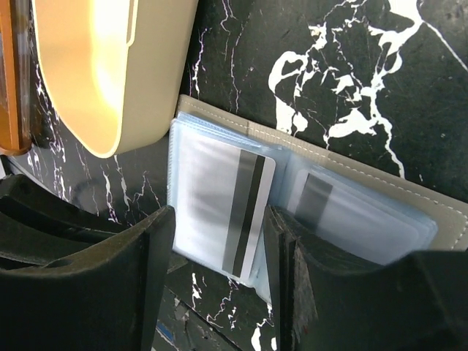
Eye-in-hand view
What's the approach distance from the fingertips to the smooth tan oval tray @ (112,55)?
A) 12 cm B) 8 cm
A
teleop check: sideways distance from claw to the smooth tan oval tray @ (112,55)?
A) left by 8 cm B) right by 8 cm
A
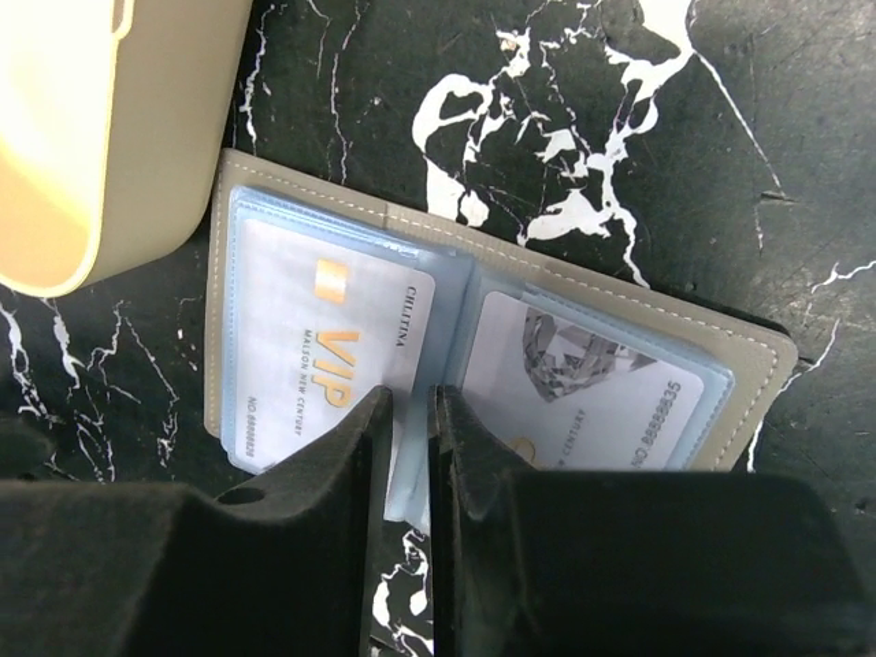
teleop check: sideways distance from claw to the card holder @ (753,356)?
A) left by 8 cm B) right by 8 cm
B
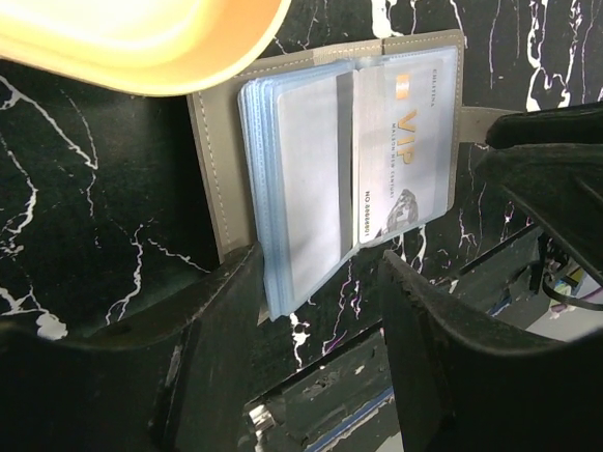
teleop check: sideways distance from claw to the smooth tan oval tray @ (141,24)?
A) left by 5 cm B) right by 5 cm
A
